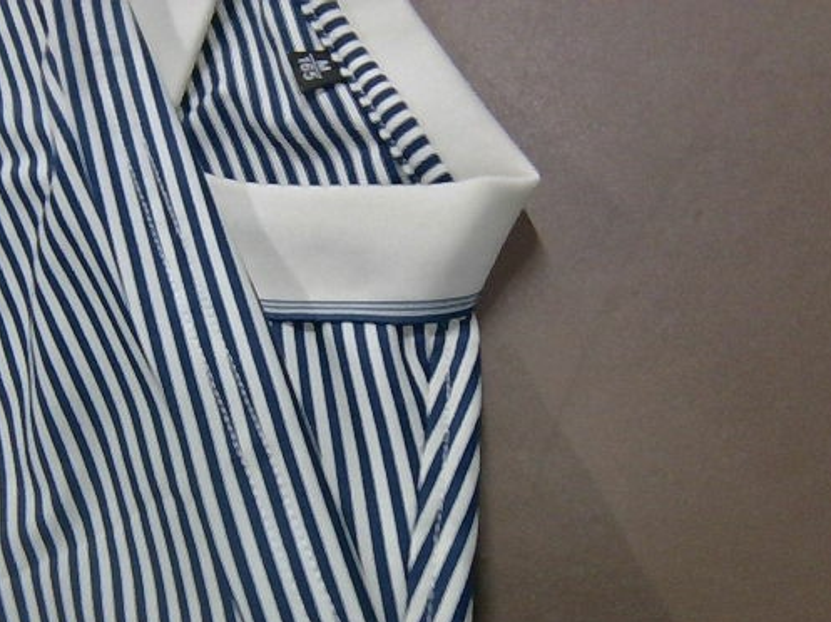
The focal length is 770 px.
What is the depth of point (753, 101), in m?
0.235
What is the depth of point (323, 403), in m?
0.254
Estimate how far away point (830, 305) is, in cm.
22.4
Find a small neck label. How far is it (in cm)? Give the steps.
Pixel: (316, 71)
Edges: (295, 74), (333, 61)
Apparent size = sqrt((333 - 295)^2 + (74 - 61)^2) = 40 px
Actual size ≈ 1.4 cm
Depth = focal length * actual size / apparent size = 770 * 1.4 / 40 = 26.9 cm
